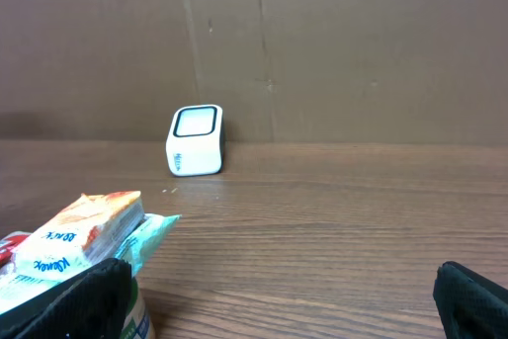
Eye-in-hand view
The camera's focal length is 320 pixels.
What would you say the width of the scanner is? Reply in plain English.
=> Close to 0.093 meters.
For the scanner and the packet, whose distance to the camera is larger? Reply in plain English.
=> I think the scanner.
How much is the distance from the scanner seen at column 197, row 139 to the packet seen at column 79, row 241? Reply in plain English.
=> Approximately 0.349 meters.
